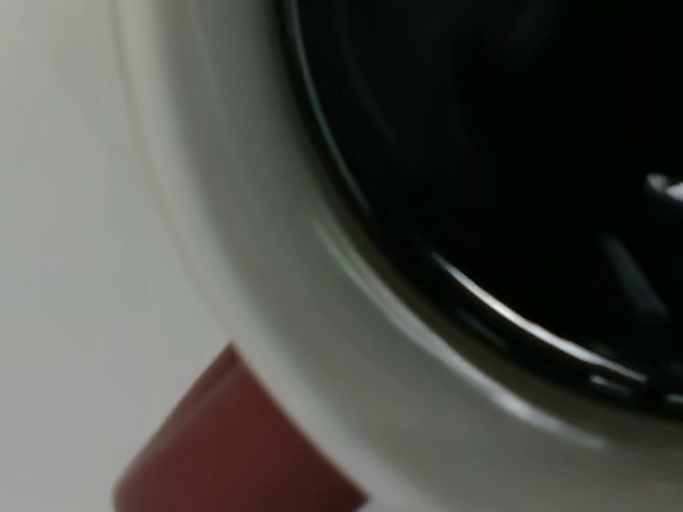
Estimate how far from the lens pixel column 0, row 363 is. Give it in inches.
7.8 in
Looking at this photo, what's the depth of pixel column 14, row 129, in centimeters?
18.6 cm
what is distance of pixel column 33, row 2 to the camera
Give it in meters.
0.178 m
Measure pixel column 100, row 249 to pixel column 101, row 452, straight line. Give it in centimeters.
4.0 cm
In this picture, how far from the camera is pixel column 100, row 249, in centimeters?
18.8 cm
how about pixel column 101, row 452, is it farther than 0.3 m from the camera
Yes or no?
No
